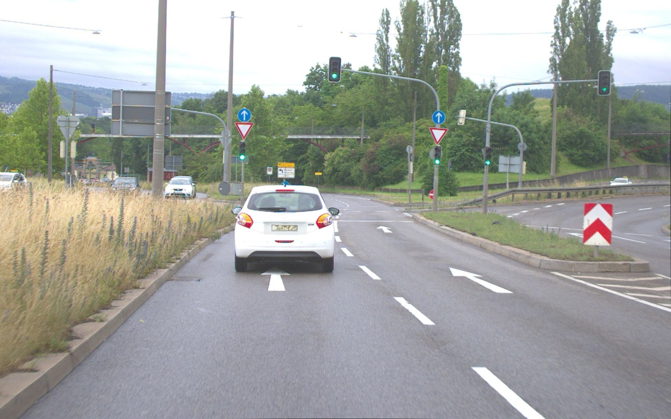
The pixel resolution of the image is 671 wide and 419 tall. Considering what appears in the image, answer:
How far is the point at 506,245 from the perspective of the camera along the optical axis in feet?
86.8

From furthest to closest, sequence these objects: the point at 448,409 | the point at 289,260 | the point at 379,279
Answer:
the point at 289,260 > the point at 379,279 > the point at 448,409

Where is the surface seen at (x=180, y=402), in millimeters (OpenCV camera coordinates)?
(-1052, 1349, 8220)

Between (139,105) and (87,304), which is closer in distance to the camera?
(87,304)

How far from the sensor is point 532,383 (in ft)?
30.4

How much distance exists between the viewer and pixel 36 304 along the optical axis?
9.71 m

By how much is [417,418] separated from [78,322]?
12.6ft

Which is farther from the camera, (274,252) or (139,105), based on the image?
(139,105)

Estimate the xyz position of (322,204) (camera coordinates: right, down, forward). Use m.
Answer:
(-0.17, -0.01, 19.11)

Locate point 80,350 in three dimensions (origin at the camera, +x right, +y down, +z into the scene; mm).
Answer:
(-2011, 1154, 9545)

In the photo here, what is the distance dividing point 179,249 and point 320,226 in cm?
325

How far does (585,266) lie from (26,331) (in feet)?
45.1

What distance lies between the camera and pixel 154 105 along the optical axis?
40877 mm

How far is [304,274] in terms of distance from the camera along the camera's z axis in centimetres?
1920

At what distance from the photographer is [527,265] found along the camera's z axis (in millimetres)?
21983

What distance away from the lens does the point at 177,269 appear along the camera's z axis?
725 inches

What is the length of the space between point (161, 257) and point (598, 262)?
307 inches

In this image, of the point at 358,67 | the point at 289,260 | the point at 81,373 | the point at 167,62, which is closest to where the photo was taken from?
the point at 81,373

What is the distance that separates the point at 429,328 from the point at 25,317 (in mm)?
4883

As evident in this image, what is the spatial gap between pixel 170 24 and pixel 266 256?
22.8 m

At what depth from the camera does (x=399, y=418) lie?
783 cm

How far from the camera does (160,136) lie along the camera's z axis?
133 ft

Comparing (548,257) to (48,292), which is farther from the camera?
(548,257)
